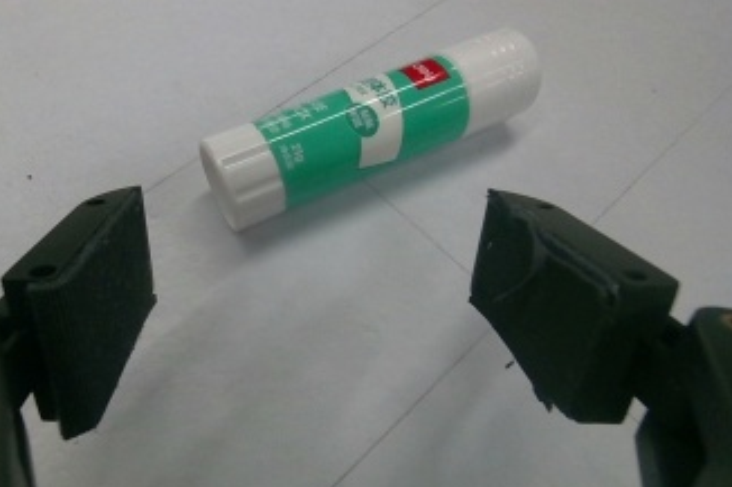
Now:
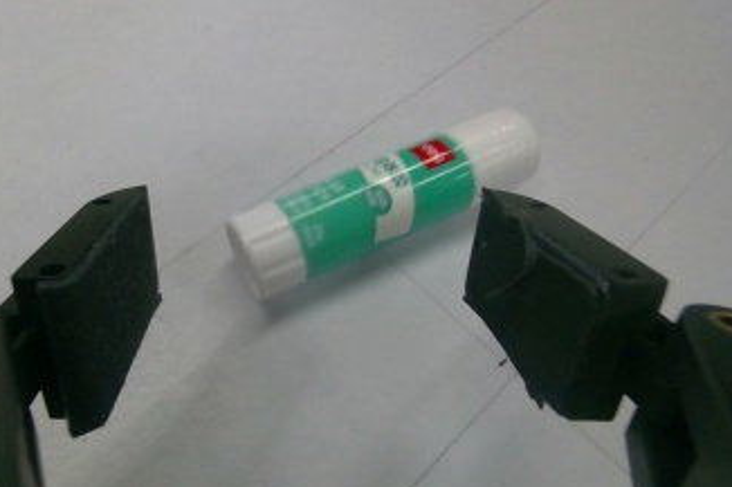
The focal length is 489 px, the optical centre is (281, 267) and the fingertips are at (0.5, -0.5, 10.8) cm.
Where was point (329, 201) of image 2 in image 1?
[311, 122]
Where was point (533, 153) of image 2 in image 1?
[533, 79]
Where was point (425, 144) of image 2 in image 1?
[417, 64]
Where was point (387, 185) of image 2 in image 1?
[374, 105]
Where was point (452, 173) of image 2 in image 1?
[444, 97]
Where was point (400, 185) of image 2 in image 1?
[388, 106]
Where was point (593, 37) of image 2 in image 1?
out of view
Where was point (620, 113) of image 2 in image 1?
[629, 43]
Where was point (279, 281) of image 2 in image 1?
[256, 207]
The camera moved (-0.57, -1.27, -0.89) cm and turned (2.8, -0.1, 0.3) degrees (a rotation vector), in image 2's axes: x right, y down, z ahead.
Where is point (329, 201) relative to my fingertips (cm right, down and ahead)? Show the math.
In image 1: (311, 122)
Lens distortion: small
Without the rotation = (311, 122) rotated by (-2.8, 0.1, -0.3) degrees = (311, 147)
Shift in y = 147 − 201 = -54 px
Pixels from centre = 147 − 267 = -120 px
Depth = (focal length × move down − pixels from centre × move ahead) / shift = (489 × (-1.27) − (-120) × (-0.89)) / (-54) = (-621.03 − 106.8) / (-54) = -727.83 / (-54) = 13.5 cm
Right of the camera = (x − centre x) × depth / focal length = (329 − 281) × 13.5 / 489 = 1.3 cm
Down from the camera = (y − centre y) × depth / focal length = (201 − 267) × 13.5 / 489 = -1.8 cm
From the fingertips = (right, down, depth) − fingertips = (1.3, -1.8, 13.5) − (0.5, -0.5, 10.8) = (0.8, -1.3, 2.7) cm
Would closing now pinch that exact spot? no
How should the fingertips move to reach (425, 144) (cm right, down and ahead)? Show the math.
In image 1: (417, 64)
Lens distortion: small
Without the rotation = (417, 64) rotated by (-2.8, 0.1, -0.3) degrees = (414, 91)
Shift in y = 91 − 144 = -53 px
Pixels from centre = 91 − 267 = -176 px
Depth = (focal length × move down − pixels from centre × move ahead) / shift = (489 × (-1.27) − (-176) × (-0.89)) / (-53) = (-621.03 − 156.64) / (-53) = -777.67 / (-53) = 14.7 cm
Right of the camera = (x − centre x) × depth / focal length = (425 − 281) × 14.7 / 489 = 4.3 cm
Down from the camera = (y − centre y) × depth / focal length = (144 − 267) × 14.7 / 489 = -3.7 cm
From the fingertips = (right, down, depth) − fingertips = (4.3, -3.7, 14.7) − (0.5, -0.5, 10.8) = (3.8, -3.2, 3.9) cm
Would closing now pinch that exact spot? no
